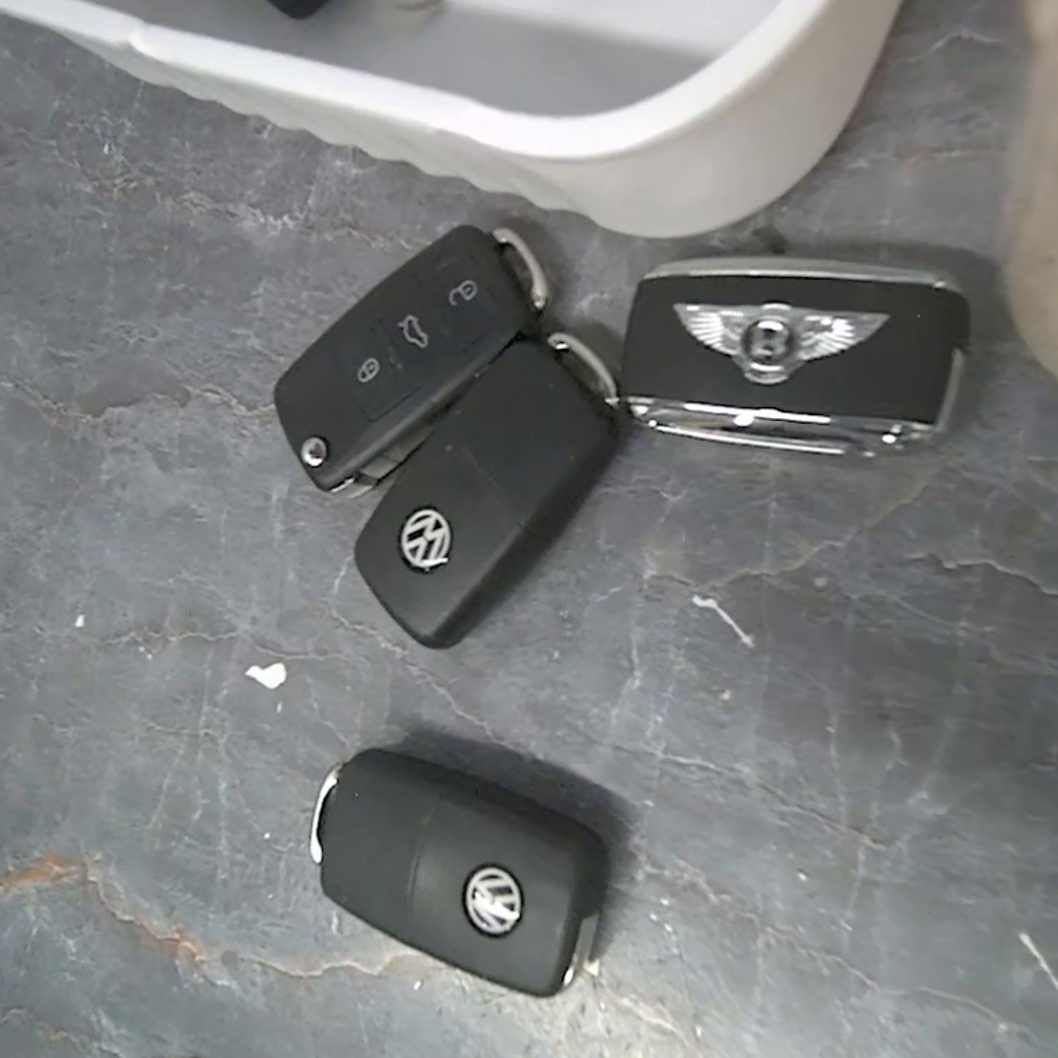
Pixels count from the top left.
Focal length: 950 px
1. Which horizontal direction in the camera image points from the black car key at [420, 338] toward the Bentley key at [787, 355]: left or right?
Right
2. Rotate this picture by 180°. Which side is the black car key at [420, 338] on relative to the Bentley key at [787, 355], right or left?
Right
